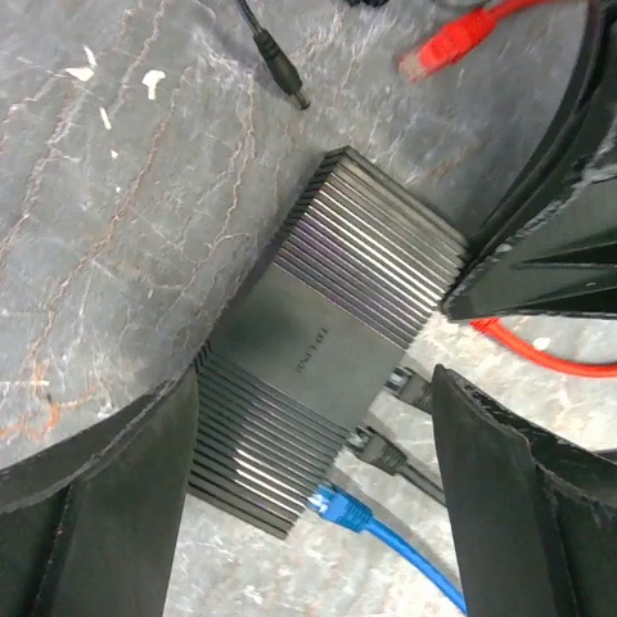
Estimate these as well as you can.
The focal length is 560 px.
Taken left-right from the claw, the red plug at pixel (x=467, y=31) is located 61 mm to the right.
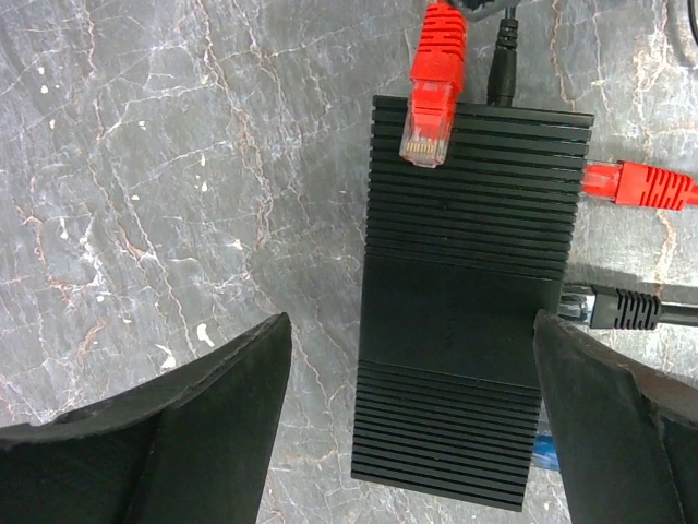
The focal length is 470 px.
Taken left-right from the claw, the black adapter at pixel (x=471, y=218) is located 18 mm to the right.
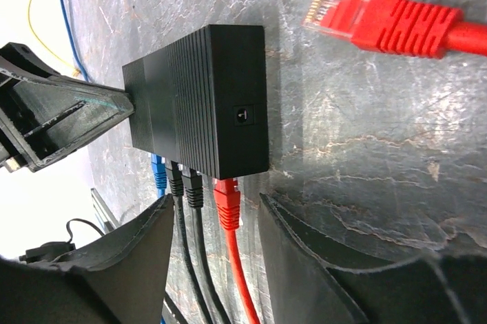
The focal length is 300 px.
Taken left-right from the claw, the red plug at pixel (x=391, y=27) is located 46 mm to the right.
